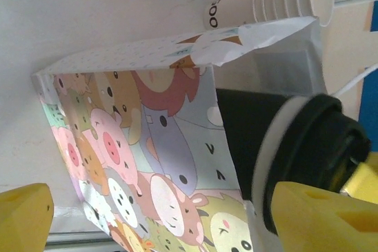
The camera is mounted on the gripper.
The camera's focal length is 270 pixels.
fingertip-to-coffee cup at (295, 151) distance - 8.1 cm.
